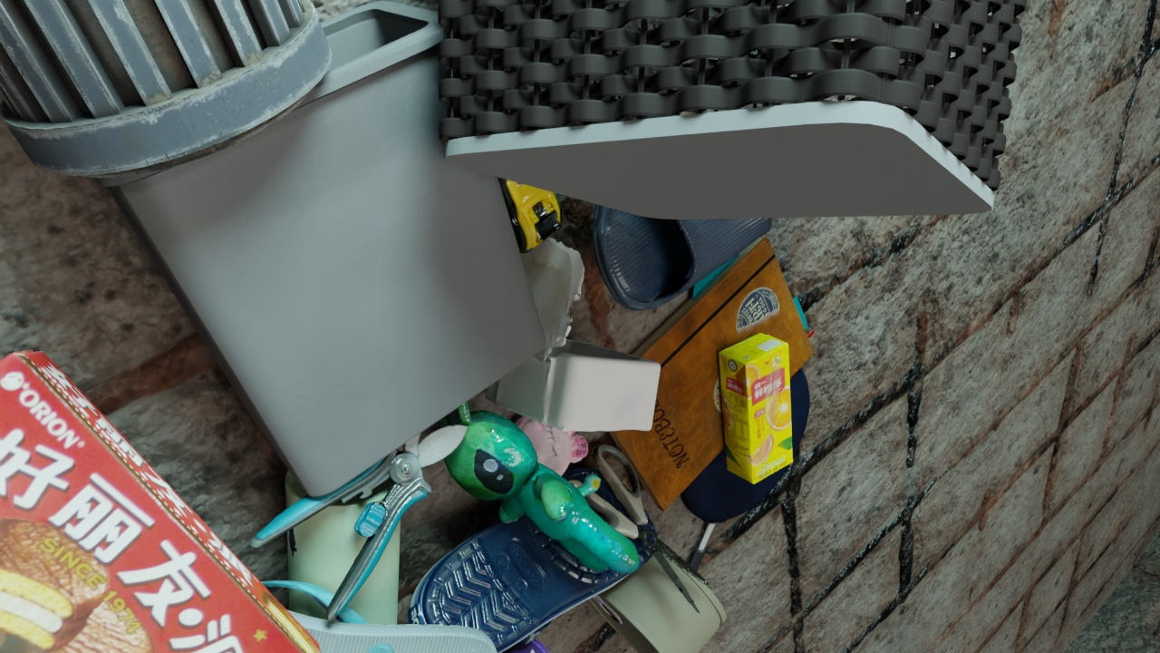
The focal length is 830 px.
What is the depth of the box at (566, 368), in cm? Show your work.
Edges: (566, 246), (566, 431)
Real span across the line of sight ≈ 13.8 cm
Span in pixels = 431 − 246 = 185 px
Distance from the camera = focal length × real span / span in pixels = 830 × 13.8 / 185 = 61.9 cm
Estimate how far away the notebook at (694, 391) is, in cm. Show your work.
Edges: (787, 284), (625, 455)
Real span across the line of sight ≈ 22.5 cm
Span in pixels = √((787 − 625)² + (455 − 284)²) = 236 px
Distance from the camera = focal length × real span / span in pixels = 830 × 22.5 / 236 = 79.1 cm
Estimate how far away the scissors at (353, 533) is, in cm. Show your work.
Edges: (445, 426), (372, 623)
Real span across the line of sight ≈ 13.0 cm
Span in pixels = √((445 − 372)² + (623 − 426)²) = 210 px
Distance from the camera = focal length × real span / span in pixels = 830 × 13.0 / 210 = 51.4 cm
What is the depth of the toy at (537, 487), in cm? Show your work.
Edges: (456, 448), (639, 564)
Real span across the line of sight ≈ 15.8 cm
Span in pixels = √((639 − 456)² + (564 − 448)²) = 217 px
Distance from the camera = focal length × real span / span in pixels = 830 × 15.8 / 217 = 60.4 cm
